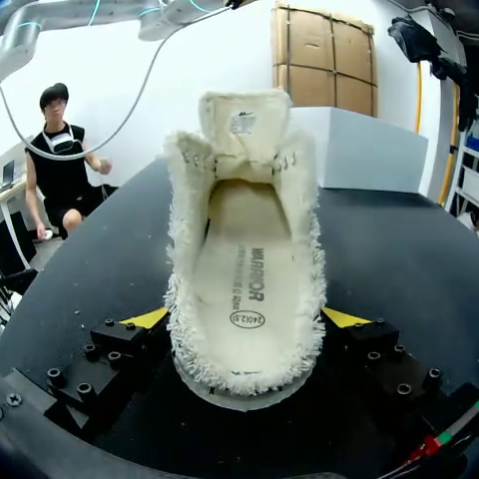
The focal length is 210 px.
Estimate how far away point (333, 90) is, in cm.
111.9
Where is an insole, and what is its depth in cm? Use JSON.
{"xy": [246, 271], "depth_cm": 12.8}
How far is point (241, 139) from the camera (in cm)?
16.3
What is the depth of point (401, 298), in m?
0.130
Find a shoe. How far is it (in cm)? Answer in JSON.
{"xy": [246, 293], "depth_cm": 11.5}
